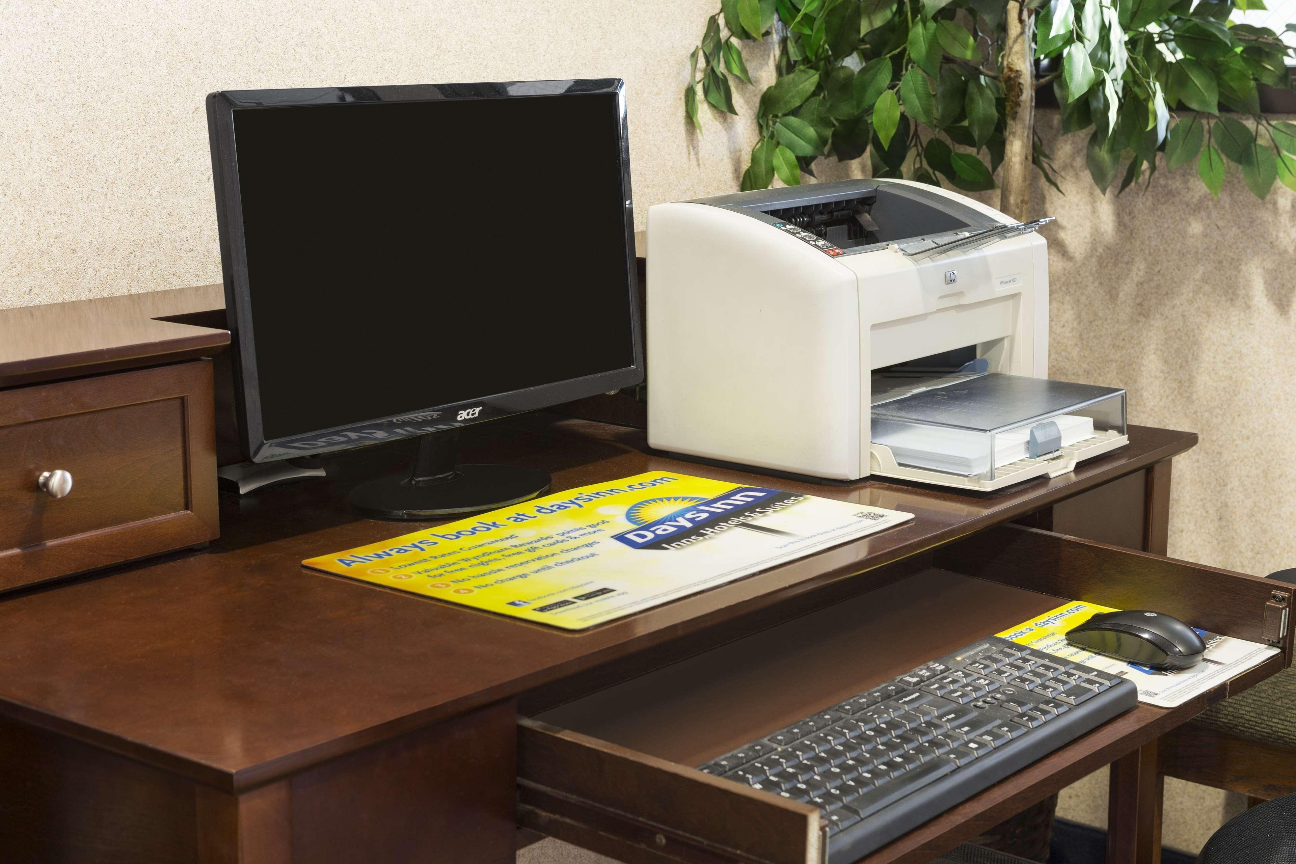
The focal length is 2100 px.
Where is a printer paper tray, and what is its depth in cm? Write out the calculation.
Pixel: (1003, 471)
Edges: (871, 474), (1128, 440)
Apparent size = sqrt((1128 - 871)^2 + (474 - 440)^2) = 259 px
Real size: about 22.6 cm
Depth = focal length * real size / apparent size = 2100 * 22.6 / 259 = 183.2 cm
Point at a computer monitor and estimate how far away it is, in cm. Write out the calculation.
Pixel: (421, 270)
Edges: (235, 344), (627, 188)
Apparent size = sqrt((627 - 235)^2 + (344 - 188)^2) = 422 px
Real size: about 34.3 cm
Depth = focal length * real size / apparent size = 2100 * 34.3 / 422 = 170.7 cm
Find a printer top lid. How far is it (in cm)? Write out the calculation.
Pixel: (870, 214)
Edges: (691, 201), (1033, 227)
Apparent size = sqrt((1033 - 691)^2 + (227 - 201)^2) = 343 px
Real size: about 33.6 cm
Depth = focal length * real size / apparent size = 2100 * 33.6 / 343 = 205.7 cm
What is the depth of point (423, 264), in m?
1.702
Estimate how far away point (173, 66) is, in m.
1.875
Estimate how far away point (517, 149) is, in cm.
176.7
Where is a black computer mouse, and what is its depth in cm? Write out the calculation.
Pixel: (1141, 639)
Edges: (1068, 631), (1206, 648)
Apparent size = sqrt((1206 - 1068)^2 + (648 - 631)^2) = 139 px
Real size: about 11.1 cm
Depth = focal length * real size / apparent size = 2100 * 11.1 / 139 = 167.7 cm
